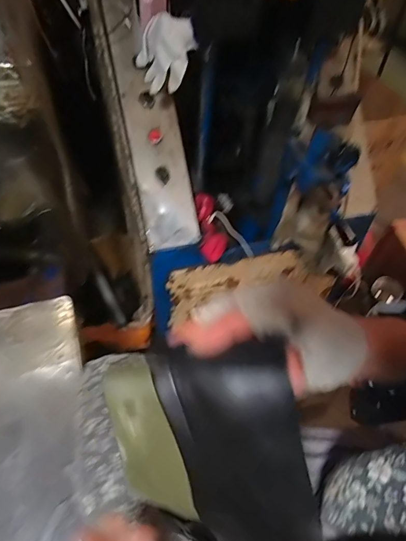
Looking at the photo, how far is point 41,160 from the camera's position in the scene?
0.66m

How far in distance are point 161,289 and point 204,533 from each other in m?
0.80

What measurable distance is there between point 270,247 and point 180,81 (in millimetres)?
453

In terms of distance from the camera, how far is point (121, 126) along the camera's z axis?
38.53 inches

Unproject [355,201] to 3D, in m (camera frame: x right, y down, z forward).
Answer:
(0.439, -0.194, 1.088)

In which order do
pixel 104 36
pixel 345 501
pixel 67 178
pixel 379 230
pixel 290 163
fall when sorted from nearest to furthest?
pixel 345 501 < pixel 67 178 < pixel 290 163 < pixel 104 36 < pixel 379 230

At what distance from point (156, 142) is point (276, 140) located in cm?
28.6

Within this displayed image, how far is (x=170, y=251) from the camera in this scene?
36.61 inches

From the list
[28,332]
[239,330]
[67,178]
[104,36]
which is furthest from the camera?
[104,36]

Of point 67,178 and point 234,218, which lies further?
point 234,218

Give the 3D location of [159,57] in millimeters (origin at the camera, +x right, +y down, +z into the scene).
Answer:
(-84, -416, 782)

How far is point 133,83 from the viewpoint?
0.92 m

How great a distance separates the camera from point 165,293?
1.04 m

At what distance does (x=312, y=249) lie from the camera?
108.2 centimetres

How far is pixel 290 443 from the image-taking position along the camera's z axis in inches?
8.26

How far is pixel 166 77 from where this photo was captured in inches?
31.75

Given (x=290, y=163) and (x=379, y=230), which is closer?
(x=290, y=163)

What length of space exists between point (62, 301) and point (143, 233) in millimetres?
328

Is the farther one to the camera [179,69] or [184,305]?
[184,305]

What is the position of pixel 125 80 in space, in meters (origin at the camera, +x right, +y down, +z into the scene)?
(-0.180, -0.440, 0.924)

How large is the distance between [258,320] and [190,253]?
2.416ft

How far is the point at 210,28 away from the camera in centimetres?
87.6

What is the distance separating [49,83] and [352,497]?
145.0 centimetres
